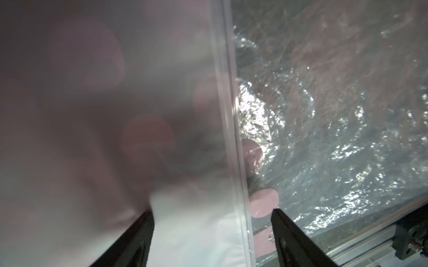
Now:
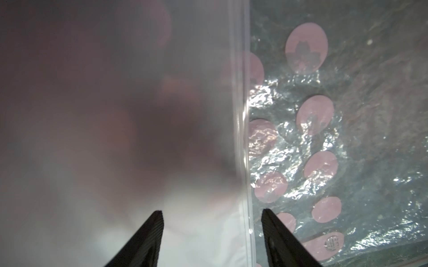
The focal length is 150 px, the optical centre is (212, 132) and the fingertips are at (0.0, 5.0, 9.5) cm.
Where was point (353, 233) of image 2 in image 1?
[298, 220]
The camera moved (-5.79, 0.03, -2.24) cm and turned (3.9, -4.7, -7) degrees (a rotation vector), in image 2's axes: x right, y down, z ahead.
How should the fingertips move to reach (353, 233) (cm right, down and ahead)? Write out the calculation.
In image 1: (298, 220)
Lens distortion: small
With the camera's turn undone = (298, 220) rotated by (-3.9, 4.7, 7) degrees = (306, 251)
Parallax in x = 306 - 353 = -47 px
Pixels from centre = 306 - 212 = 94 px
Depth = (focal length * move right - pixels from centre * move ahead) / parallax = (150 * (-5.79) - 94 * (-2.24)) / (-47) = (-868.5 - (-210.56)) / (-47) = -657.94 / (-47) = 14.0 cm
Right of the camera: about 13.2 cm
Down from the camera: about 8.9 cm
Offset = (right, down, depth) - fingertips = (13.2, 8.9, 14.0) - (0.0, 5.0, 9.5) = (13.2, 3.9, 4.5) cm
Between the fingers? no
